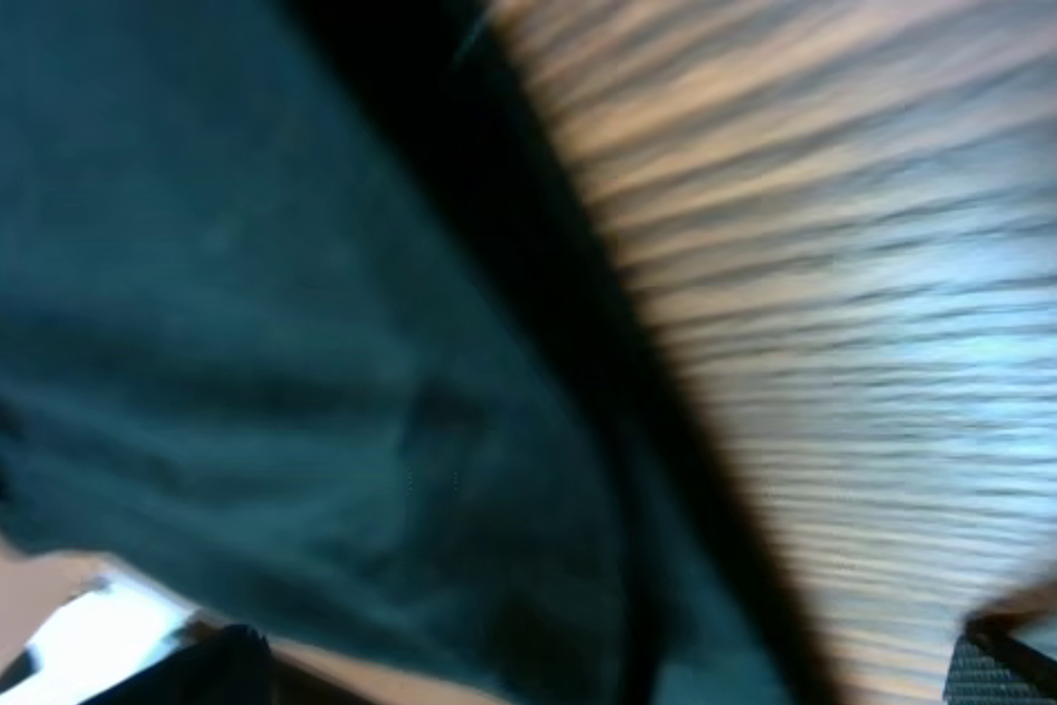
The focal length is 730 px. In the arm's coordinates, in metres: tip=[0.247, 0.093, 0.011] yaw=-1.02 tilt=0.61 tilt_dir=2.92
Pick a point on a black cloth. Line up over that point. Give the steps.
Black cloth: pixel (242, 379)
Spot straight below the gripper: (678, 530)
Error right in the image ~ -0.089 m
Error up in the image ~ -0.007 m, after correcting for the viewing angle (in raw pixels, the point is above the landing spot)
Image right, in the arm's axes = (cos(yaw), sin(yaw)) = (cos(-1.02), sin(-1.02)) = (0.523, -0.852)
Image up, in the arm's axes = (-sin(yaw), cos(yaw)) = (0.852, 0.523)
Move = error right * image right + error up * image up = -0.089 * (0.523, -0.852) + (-0.007) * (0.852, 0.523) = (-0.053, 0.072) m
New position = tip + move = (0.247, 0.093) + (-0.053, 0.072) = (0.194, 0.165) m
Length of the move = sqrt((-0.053)**2 + 0.072**2) = 0.089 m
Already lined up (within 0.02 m)? 0.089 >= 0.02, so no
